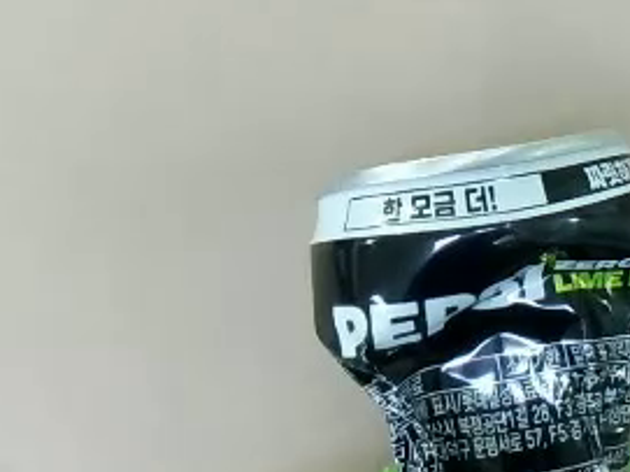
i need the depth for the dented black can at pixel (505, 415)
(in meters)

0.119 meters

What distance separates the point at (305, 310) from the camera? (in meters)

0.186 meters

The point at (466, 117) vs the point at (5, 263): is the first one nearer the camera? Reply YES or NO.

YES

Looking at this photo, what's the depth of the point at (242, 80)? (in meters)

0.189 meters

Where along the depth axis is the point at (496, 201), counting from the camera? (in meters)

0.120 meters

Depth estimate for the point at (126, 289), please. (in meters)

0.199 meters

distance camera the point at (84, 189)
(in meters)

0.201 meters

